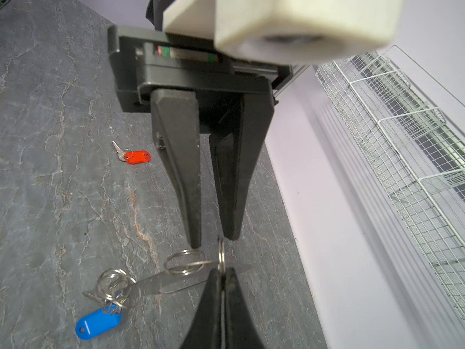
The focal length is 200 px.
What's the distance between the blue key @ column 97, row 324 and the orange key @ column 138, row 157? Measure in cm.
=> 22.9 cm
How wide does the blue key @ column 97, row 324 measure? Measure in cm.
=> 2.3 cm
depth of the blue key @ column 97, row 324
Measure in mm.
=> 213 mm
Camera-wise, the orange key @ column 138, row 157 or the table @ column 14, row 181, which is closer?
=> the table
